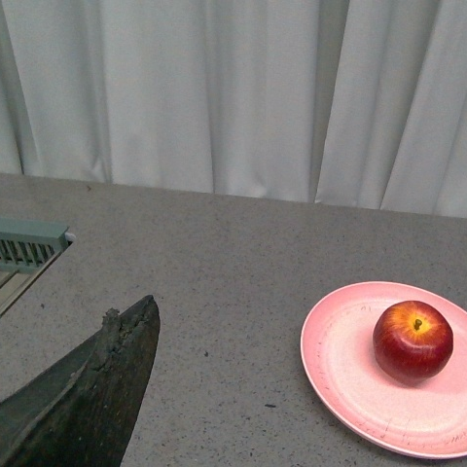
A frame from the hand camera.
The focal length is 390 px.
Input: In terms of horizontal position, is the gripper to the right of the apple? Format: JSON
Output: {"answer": false}
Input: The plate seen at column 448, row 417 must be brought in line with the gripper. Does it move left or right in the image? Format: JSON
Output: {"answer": "left"}
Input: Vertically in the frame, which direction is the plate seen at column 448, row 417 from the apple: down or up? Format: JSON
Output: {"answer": "down"}
